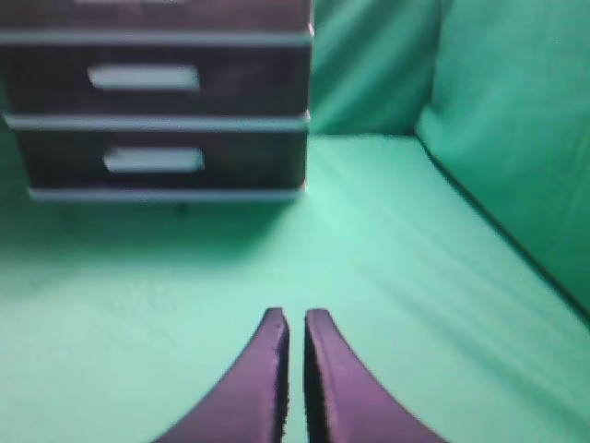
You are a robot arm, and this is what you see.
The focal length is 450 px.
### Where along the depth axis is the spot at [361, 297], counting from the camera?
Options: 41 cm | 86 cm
41 cm

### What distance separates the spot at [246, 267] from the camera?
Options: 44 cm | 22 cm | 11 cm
44 cm

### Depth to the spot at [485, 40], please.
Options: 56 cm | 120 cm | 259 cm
56 cm

